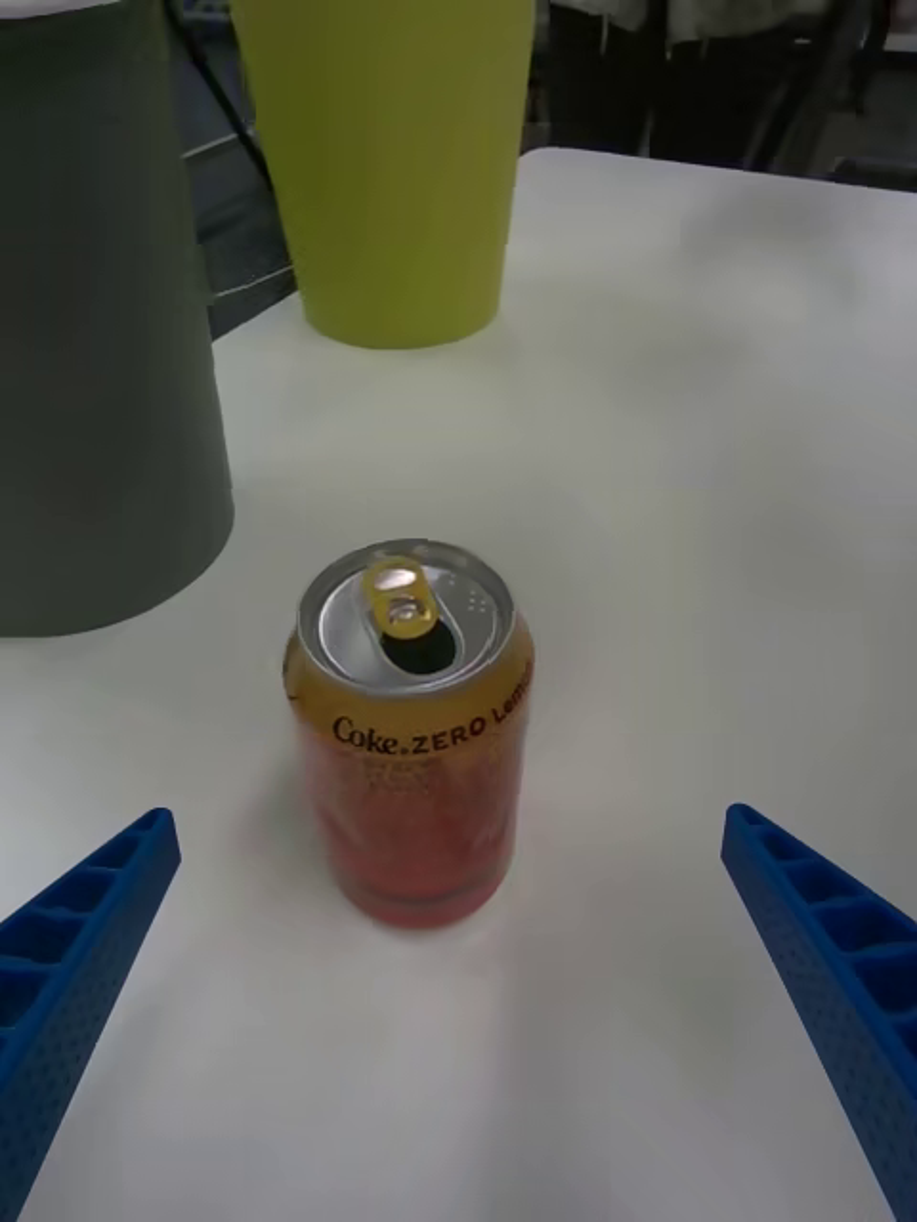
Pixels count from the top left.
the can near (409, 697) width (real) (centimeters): 6.0
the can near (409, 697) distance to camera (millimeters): 173
